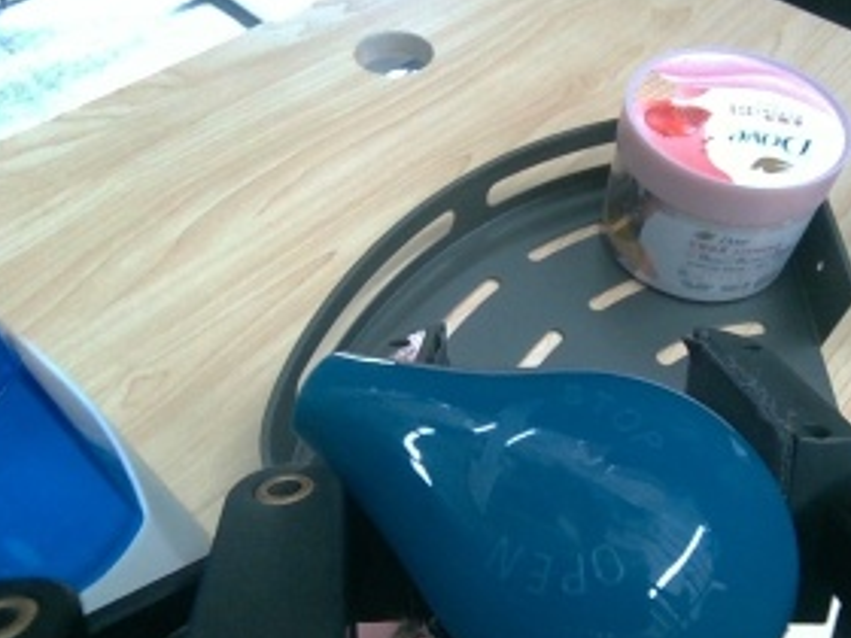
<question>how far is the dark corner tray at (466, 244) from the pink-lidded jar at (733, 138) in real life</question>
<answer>0.127 m</answer>
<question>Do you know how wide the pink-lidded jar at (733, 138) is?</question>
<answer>0.088 m</answer>
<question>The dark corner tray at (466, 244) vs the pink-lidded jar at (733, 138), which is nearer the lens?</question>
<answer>the pink-lidded jar</answer>
